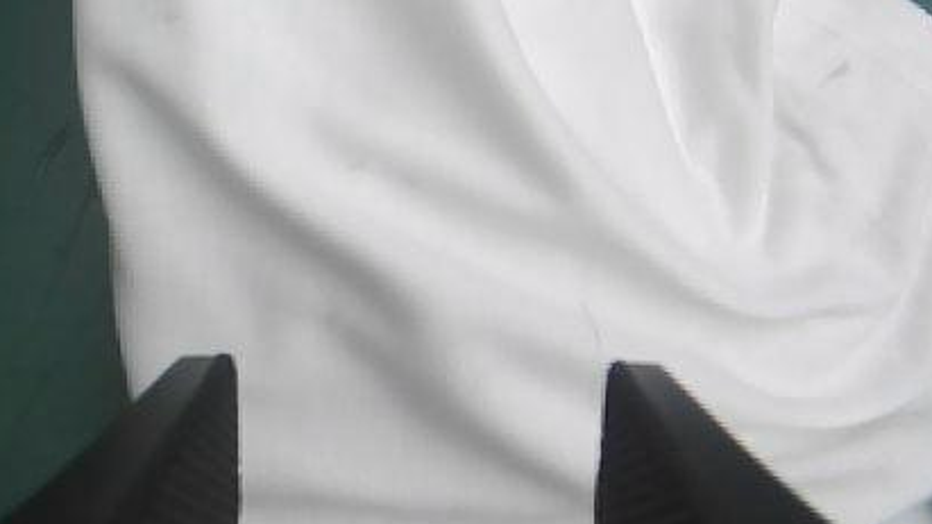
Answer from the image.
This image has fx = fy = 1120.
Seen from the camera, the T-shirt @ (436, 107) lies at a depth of 268 mm.
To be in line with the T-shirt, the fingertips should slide 5 mm right.
